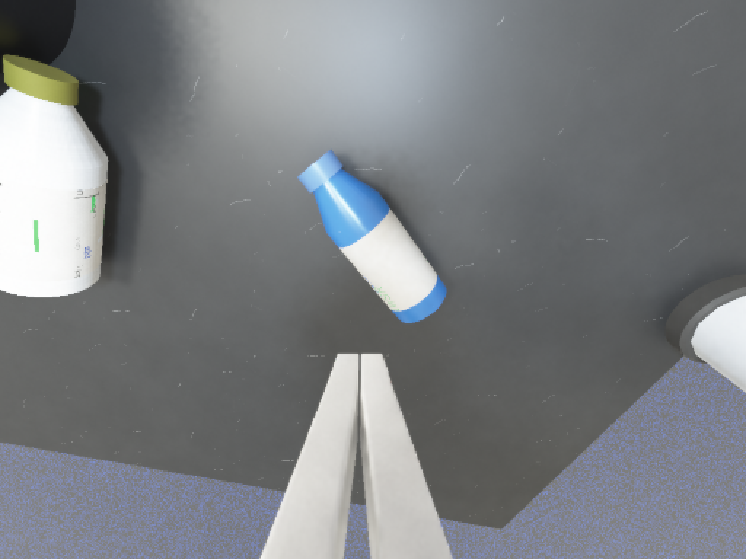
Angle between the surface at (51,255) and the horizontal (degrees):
45
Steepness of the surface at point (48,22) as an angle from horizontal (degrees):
89
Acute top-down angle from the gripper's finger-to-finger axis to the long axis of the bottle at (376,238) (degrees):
52
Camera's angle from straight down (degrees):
29
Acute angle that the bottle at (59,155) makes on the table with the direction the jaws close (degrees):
65
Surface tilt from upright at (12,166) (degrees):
73
